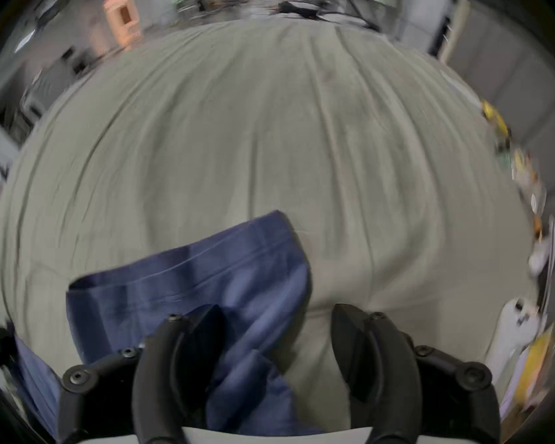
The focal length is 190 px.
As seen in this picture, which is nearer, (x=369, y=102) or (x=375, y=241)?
(x=375, y=241)

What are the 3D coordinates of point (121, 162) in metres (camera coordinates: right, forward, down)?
(-0.123, 0.110, -0.048)

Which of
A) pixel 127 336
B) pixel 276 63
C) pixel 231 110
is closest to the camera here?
pixel 127 336

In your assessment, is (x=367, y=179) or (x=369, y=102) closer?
(x=367, y=179)

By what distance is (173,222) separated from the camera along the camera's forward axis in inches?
3.78

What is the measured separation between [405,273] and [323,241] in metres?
0.057

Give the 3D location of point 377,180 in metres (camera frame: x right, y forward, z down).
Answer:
(0.068, 0.113, -0.028)

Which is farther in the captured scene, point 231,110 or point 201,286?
point 231,110

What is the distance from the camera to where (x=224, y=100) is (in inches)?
5.26

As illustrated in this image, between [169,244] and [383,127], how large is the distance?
0.183 metres

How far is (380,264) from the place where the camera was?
0.313 ft

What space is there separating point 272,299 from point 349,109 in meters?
0.160

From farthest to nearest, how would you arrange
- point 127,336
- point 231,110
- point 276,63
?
point 276,63, point 231,110, point 127,336

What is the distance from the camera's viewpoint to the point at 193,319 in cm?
7.6

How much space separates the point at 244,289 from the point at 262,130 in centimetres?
10.4

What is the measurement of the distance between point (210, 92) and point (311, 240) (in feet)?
0.512

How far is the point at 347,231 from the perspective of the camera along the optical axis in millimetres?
100

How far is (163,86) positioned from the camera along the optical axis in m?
0.147

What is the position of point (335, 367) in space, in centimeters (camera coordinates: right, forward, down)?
(3.1, 7.8, 7.8)

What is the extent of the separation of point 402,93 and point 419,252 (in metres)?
0.202

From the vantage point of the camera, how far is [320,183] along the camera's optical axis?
109 mm

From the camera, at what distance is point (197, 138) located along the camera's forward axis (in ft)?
0.386

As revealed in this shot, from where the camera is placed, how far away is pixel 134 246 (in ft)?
0.293
